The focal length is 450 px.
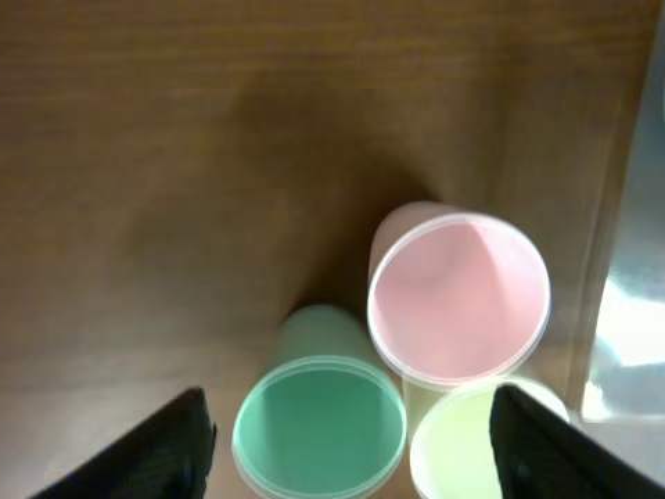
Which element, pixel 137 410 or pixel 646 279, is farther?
pixel 137 410

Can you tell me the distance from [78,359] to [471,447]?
0.24 metres

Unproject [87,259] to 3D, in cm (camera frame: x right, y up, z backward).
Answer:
(-14.1, -0.6, -26.7)

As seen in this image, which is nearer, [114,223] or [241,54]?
[241,54]

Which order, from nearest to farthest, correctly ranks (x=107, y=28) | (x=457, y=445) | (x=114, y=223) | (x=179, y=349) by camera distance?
(x=457, y=445), (x=107, y=28), (x=114, y=223), (x=179, y=349)

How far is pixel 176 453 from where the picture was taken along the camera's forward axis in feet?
0.26

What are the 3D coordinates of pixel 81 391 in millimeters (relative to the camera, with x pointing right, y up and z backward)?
(-159, -90, -292)

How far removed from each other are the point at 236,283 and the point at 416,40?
168mm

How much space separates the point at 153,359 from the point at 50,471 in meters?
0.12

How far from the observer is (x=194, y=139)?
0.25 metres

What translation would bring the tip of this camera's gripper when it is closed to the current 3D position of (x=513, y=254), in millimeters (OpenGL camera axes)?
(73, 32, -93)

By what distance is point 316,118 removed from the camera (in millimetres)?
244

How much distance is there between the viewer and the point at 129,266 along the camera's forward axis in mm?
268

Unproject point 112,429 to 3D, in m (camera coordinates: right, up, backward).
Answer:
(-0.143, -0.117, -0.300)

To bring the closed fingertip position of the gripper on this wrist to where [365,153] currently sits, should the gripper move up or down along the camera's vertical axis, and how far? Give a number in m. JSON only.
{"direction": "up", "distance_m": 0.087}

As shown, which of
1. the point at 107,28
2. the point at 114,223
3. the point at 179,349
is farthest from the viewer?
the point at 179,349

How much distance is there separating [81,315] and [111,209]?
70mm

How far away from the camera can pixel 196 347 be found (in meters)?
0.28

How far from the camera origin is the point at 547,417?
0.07 meters

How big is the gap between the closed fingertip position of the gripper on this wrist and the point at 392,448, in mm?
127

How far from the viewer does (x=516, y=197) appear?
25.5 centimetres

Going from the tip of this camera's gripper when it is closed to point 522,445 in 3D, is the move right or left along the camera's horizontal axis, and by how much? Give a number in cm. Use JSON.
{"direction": "right", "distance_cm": 2.9}

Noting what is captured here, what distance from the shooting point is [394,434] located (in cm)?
20.7

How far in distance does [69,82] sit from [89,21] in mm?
32

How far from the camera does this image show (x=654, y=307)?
27.5 cm

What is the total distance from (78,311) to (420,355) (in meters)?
0.21

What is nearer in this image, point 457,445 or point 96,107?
point 457,445
